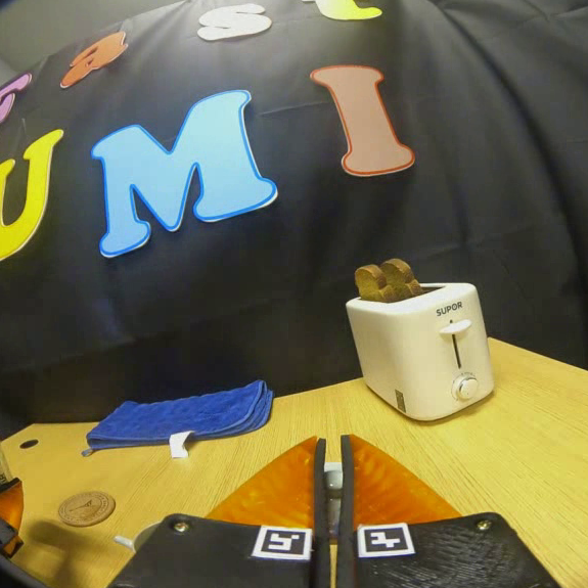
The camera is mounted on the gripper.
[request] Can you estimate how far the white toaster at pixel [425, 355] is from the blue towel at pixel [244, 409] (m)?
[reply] 0.289 m
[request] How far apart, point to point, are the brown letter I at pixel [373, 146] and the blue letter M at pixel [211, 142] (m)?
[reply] 0.317 m
